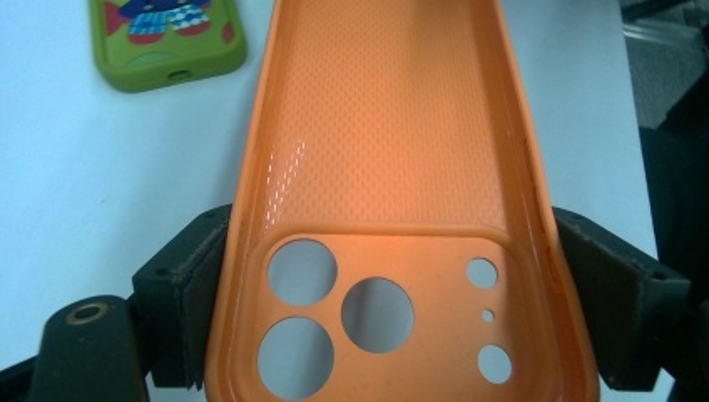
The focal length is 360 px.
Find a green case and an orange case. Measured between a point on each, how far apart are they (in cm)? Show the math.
Green case: at (168, 42), depth ≈ 18.8 cm
Orange case: at (392, 171), depth ≈ 11.0 cm
Difference across the image ≈ 13.1 cm
Depth difference = 18.8 - 11.0 = 7.8 cm
Distance = √(difference across the image² + depth difference²) = √(13.1² + 7.8²) = 15.2 cm
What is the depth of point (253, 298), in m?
0.09
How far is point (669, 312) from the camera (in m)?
0.06
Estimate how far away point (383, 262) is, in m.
0.09
